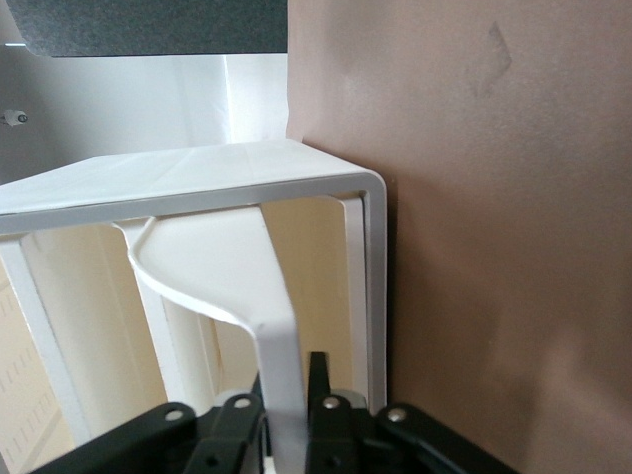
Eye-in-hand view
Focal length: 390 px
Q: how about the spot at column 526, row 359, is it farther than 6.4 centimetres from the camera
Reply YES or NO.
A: YES.
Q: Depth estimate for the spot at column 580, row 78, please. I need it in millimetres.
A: 111 millimetres from the camera.
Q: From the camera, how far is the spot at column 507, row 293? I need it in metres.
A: Somewhere near 0.152 metres.
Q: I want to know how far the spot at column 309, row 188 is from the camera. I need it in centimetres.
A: The camera is 23.5 centimetres from the spot at column 309, row 188.
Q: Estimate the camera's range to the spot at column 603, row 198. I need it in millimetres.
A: Somewhere near 107 millimetres.
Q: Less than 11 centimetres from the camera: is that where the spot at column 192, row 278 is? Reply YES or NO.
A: NO.
